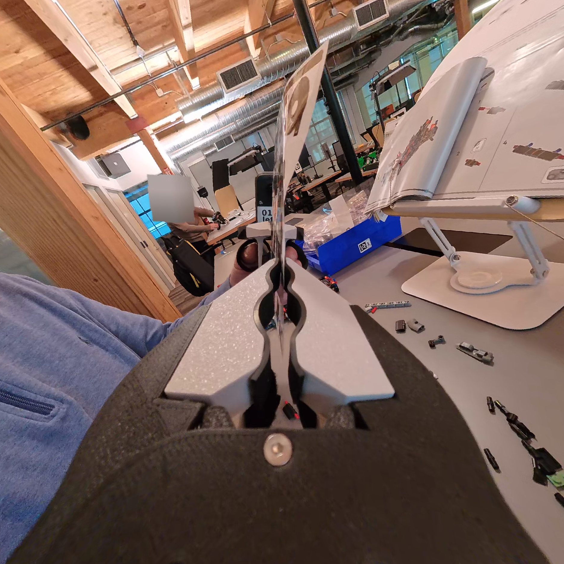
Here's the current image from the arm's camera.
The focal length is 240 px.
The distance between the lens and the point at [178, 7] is 2669mm.
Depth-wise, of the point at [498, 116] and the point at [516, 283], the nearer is the point at [498, 116].
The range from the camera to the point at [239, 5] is 3641mm.
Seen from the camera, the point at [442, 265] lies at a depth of 518mm.
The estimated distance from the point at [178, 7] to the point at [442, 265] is 3978mm.
